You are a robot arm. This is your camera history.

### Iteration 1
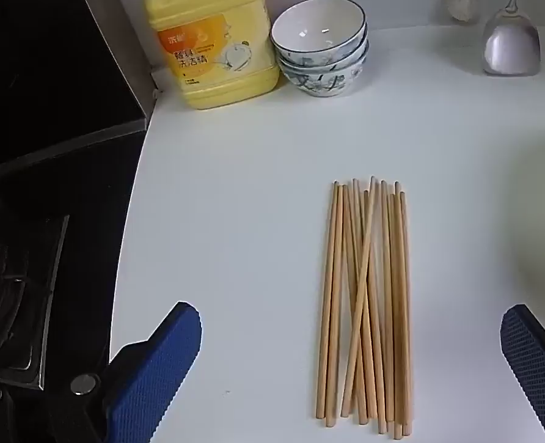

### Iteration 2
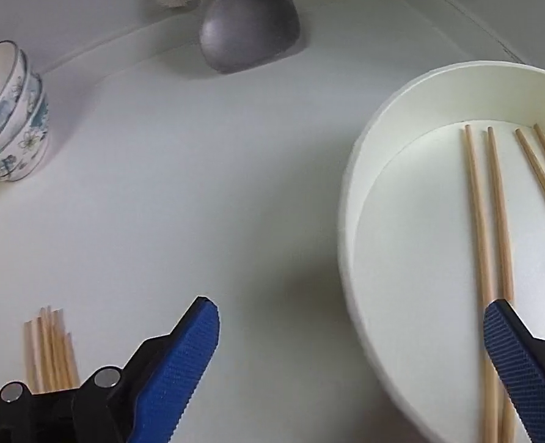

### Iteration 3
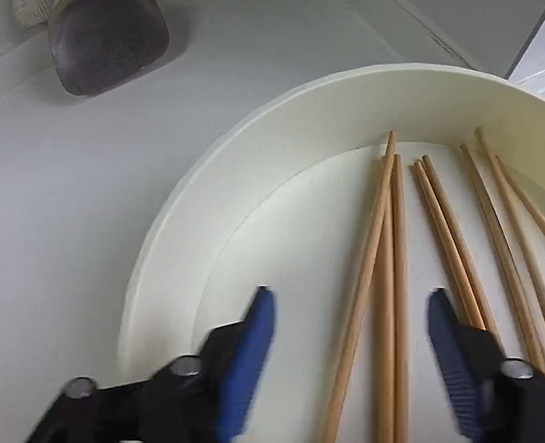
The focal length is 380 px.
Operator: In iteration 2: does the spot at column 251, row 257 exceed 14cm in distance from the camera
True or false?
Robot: true
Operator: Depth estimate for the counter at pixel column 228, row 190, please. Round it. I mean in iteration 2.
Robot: ~29cm
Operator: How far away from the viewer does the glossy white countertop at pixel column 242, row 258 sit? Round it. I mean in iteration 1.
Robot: ~38cm
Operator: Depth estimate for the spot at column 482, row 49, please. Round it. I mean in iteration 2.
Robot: ~32cm
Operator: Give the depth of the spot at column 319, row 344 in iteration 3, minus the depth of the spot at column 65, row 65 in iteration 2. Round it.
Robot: -16cm
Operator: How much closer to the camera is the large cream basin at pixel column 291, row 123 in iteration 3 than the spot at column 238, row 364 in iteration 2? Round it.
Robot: 6cm
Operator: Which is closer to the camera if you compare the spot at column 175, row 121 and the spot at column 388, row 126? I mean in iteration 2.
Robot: the spot at column 388, row 126
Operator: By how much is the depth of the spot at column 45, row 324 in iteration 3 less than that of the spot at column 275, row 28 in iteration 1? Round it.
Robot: 22cm
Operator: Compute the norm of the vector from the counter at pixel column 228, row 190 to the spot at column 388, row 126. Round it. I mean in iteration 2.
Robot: ~13cm
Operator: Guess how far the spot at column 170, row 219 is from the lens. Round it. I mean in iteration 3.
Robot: ~14cm
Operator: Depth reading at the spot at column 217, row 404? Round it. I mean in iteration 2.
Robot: ~22cm
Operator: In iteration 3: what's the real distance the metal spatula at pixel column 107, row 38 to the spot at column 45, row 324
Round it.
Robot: ~20cm
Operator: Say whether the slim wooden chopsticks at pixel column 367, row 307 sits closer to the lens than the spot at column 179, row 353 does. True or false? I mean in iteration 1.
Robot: false
